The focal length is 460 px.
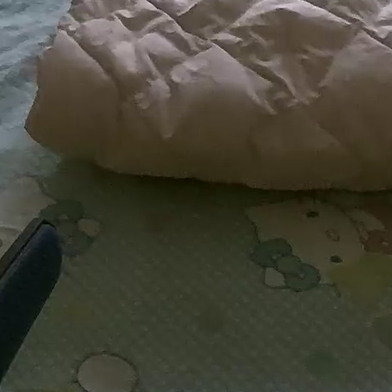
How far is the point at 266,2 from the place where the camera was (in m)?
0.290

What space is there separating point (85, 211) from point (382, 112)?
19.9 cm

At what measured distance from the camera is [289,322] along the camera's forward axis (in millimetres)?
250

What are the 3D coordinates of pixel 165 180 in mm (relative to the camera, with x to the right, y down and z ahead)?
(-21, -10, 313)

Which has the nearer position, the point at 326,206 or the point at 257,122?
the point at 257,122

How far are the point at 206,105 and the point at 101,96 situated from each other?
6.0 centimetres

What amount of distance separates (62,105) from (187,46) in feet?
0.290

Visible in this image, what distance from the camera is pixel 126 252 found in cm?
28.2

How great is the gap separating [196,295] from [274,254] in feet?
0.177

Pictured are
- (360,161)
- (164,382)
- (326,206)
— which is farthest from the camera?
(326,206)

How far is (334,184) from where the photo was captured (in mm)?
280

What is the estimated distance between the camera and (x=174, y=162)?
0.268m

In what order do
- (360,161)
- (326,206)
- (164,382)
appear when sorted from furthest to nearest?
(326,206) → (360,161) → (164,382)

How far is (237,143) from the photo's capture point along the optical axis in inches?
10.19

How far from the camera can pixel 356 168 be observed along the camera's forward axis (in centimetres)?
26.6

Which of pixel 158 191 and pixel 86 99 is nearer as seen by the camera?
pixel 86 99

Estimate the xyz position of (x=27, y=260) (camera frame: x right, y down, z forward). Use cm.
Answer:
(-4.0, 1.6, 10.3)

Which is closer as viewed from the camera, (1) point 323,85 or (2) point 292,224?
(1) point 323,85

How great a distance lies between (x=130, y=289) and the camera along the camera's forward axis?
267 mm

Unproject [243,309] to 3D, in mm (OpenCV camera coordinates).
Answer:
(26, 66, 258)

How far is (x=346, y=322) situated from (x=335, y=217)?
74 mm

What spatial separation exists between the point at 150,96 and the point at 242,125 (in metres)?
0.055

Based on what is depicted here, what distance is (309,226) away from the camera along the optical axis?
0.288 meters
